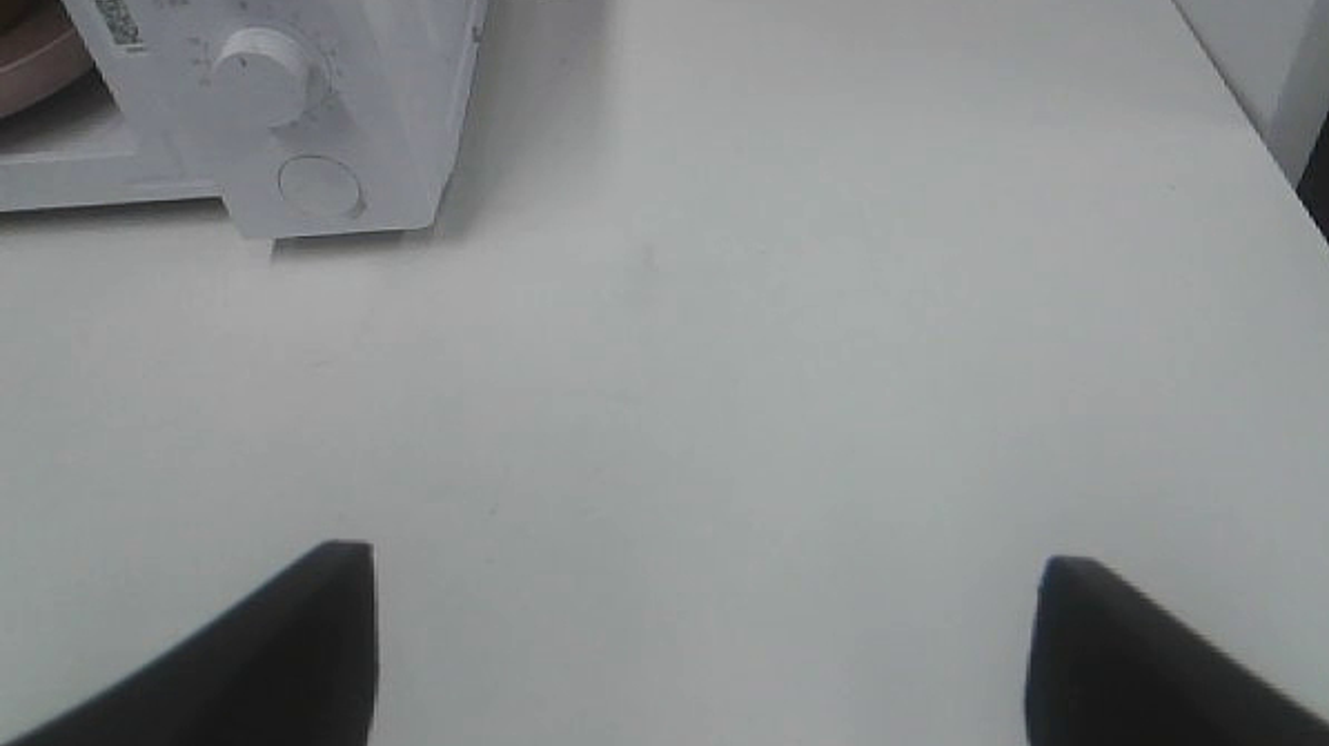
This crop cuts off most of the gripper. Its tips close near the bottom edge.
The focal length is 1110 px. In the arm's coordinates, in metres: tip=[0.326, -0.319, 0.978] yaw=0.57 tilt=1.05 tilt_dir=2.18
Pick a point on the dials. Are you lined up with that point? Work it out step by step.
Dials: at (263, 67)
Where the gripper would land if lowered straight down: below the picture
Offset right in the picture ≈ -0.185 m
Offset up in the picture ≈ 0.321 m
Picture right, in the arm's axes = (cos(yaw), sin(yaw)) = (cos(0.57), sin(0.57)) = (0.842, 0.540)
Picture up, in the arm's axes = (-sin(yaw), cos(yaw)) = (-0.540, 0.842)
Move = offset right × picture right + offset up × picture up = -0.185 × (0.842, 0.540) + 0.321 × (-0.540, 0.842) = (-0.329, 0.170) m
New position = tip + move = (0.326, -0.319) + (-0.329, 0.170) = (-0.003, -0.149) m
Distance to move = √((-0.329)² + 0.170²) = 0.370 m
Lined up (within 0.02 m)? 0.370 ≥ 0.02, so no
